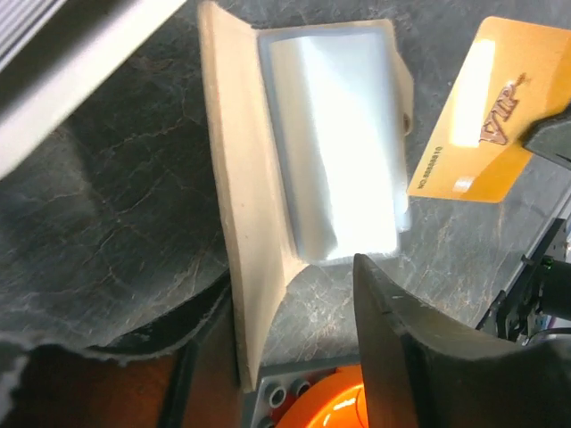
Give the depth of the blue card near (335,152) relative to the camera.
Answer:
15.0 centimeters
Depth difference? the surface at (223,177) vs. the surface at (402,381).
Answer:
2.4 centimeters
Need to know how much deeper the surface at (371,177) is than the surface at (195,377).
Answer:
7.9 centimeters
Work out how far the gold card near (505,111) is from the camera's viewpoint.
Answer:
15.7 centimeters
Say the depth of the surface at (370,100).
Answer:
14.8 centimeters
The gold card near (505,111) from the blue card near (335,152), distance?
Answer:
7.6 centimeters
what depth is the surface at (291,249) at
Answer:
16.6 centimeters
